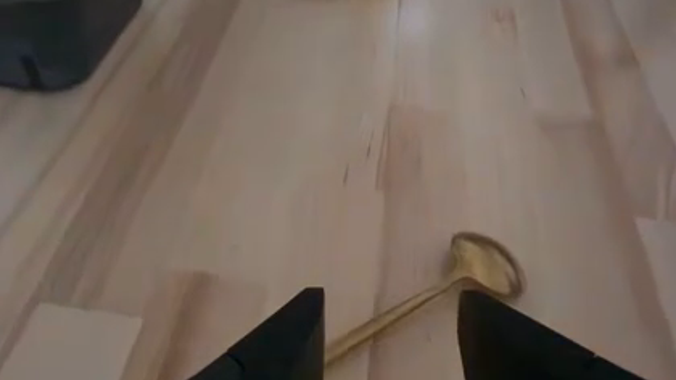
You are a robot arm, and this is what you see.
Question: Is the separation between the gold spoon near (485,269) and the tool tip below 8 centimetres?
Answer: No.

